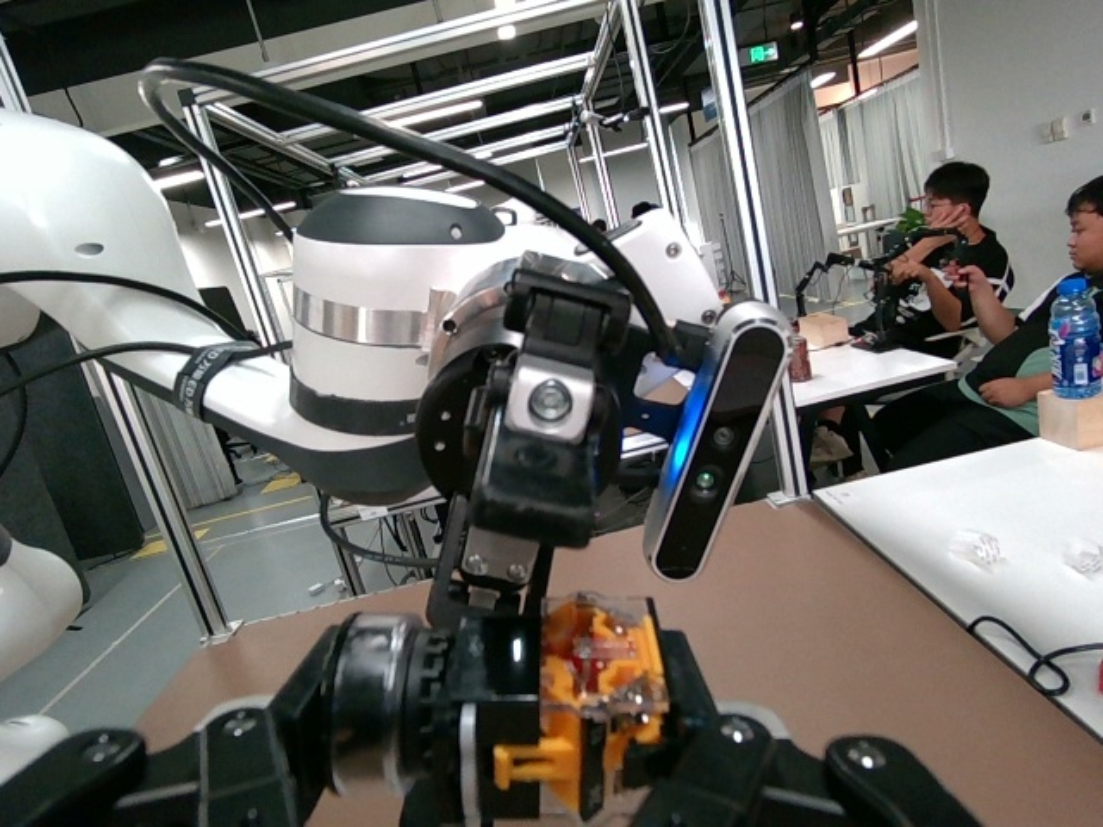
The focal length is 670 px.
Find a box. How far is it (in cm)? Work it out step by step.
Position in the image: (1071, 422)
Endpoints: (1070, 400), (1070, 447)
Size in pixels = 447 - 400 = 47 px
True size ≈ 8.6 cm
Depth = focal length * true size / size in pixels = 670 * 8.6 / 47 = 122.6 cm
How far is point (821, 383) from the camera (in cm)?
209.6
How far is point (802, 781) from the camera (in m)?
0.105
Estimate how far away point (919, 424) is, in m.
2.130
